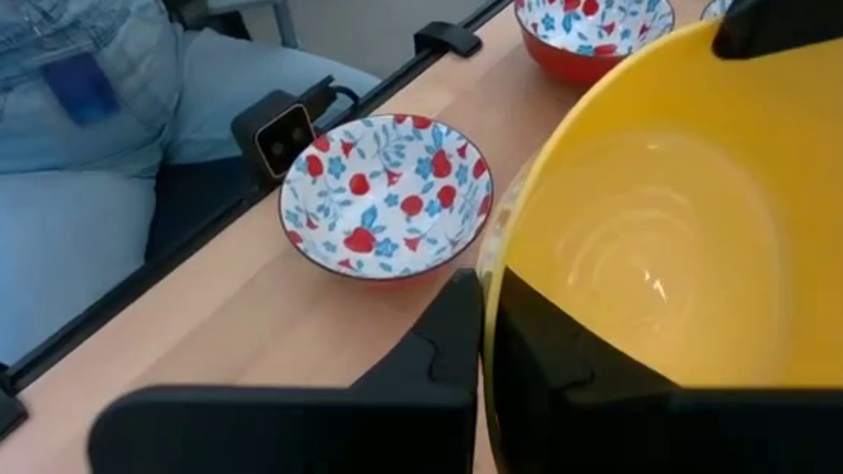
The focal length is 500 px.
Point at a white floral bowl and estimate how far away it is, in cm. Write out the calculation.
Position in the image: (386, 196)
Edge pixels: (386, 115), (386, 279)
Apparent size = 279 - 115 = 164 px
True size ≈ 10.3 cm
Depth = focal length × true size / apparent size = 500 × 10.3 / 164 = 31.4 cm
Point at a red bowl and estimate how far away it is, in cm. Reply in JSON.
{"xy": [589, 22], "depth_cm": 42.6}
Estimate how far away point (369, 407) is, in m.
0.034
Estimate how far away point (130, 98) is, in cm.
65.3
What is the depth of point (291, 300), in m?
0.298
